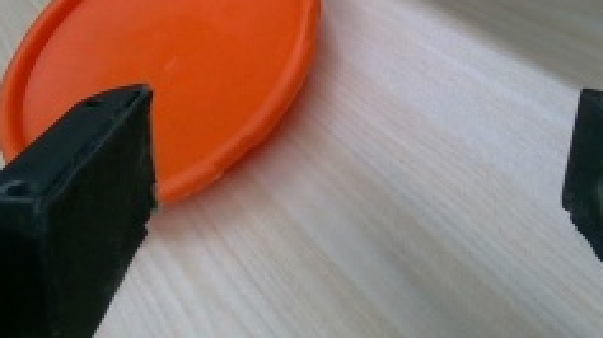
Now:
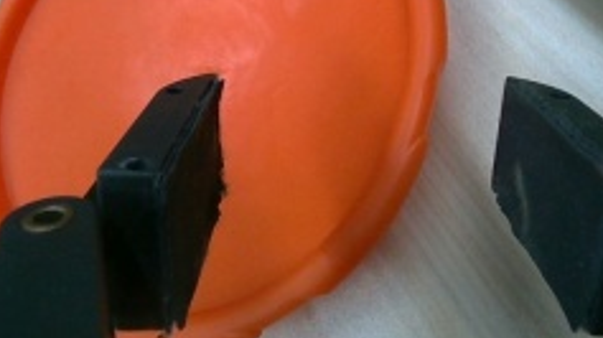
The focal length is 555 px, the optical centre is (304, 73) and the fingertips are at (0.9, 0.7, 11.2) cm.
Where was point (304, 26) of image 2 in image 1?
[236, 39]
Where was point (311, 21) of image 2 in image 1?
[240, 34]
